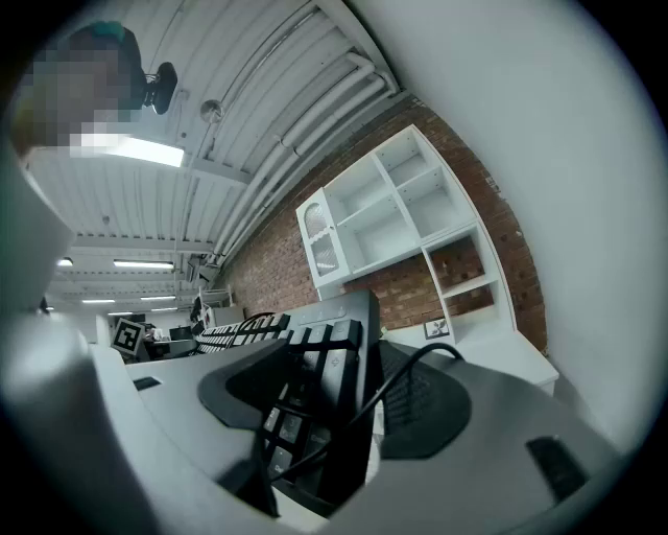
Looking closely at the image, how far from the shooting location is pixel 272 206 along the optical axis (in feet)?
6.313

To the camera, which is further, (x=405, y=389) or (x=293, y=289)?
(x=293, y=289)

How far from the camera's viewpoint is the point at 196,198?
1.632 meters

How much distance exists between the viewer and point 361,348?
0.283ft

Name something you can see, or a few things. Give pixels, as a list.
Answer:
- black cable (392,381)

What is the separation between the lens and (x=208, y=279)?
3.495 m

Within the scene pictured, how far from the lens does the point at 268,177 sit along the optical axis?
1.587m

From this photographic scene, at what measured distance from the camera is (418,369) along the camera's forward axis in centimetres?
5.4

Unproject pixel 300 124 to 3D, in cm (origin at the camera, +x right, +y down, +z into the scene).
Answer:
(-30.1, -118.6, 106.7)

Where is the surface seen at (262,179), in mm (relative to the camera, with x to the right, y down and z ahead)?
(-818, -958, 1555)

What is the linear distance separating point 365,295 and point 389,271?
73.8cm

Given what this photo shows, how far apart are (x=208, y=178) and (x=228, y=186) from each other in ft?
1.190

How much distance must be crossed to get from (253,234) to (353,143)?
191.2cm

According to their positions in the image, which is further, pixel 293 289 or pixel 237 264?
pixel 237 264

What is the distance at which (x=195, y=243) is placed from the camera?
2.425m

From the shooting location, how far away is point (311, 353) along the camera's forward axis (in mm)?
89

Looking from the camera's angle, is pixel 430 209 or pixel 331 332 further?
pixel 430 209

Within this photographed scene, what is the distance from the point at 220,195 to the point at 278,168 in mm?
989
